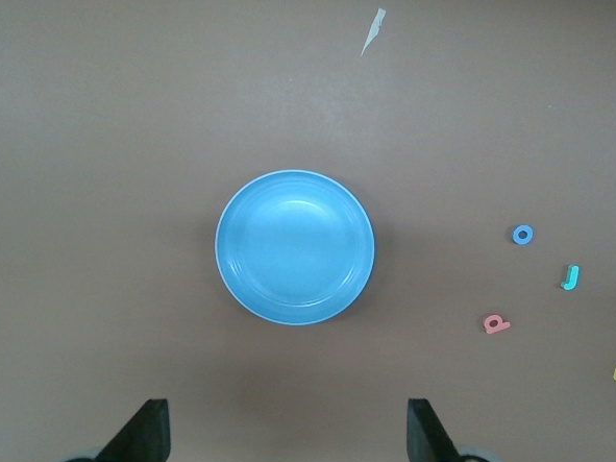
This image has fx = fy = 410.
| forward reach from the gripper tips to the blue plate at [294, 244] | 360mm |
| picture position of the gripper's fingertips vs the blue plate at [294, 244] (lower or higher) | lower |
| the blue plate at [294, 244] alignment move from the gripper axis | 17mm to the left, 44mm up |
